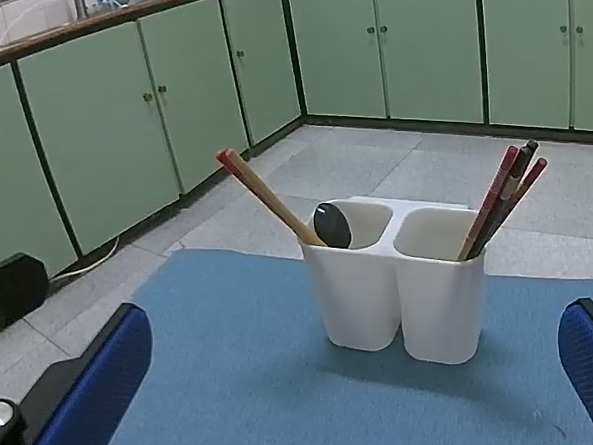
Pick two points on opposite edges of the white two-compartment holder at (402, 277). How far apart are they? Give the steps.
Real size ≈ 13.9 cm
Opposite edges: (312, 273), (482, 286)
Size in the image = √((482 − 312)² + (286 − 273)²) = 170 px
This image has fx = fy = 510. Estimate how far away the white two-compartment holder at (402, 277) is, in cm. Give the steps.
Depth = focal length × real size ÷ size in the image = 510 × 13.9 ÷ 170 = 41.7 cm
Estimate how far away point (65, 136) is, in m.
1.434
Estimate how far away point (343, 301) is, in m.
0.418
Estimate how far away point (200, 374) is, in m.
0.436
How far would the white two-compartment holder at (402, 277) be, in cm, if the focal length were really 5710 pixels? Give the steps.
Depth = focal length × real size ÷ size in the image = 5710 × 13.9 ÷ 170 = 466.9 cm
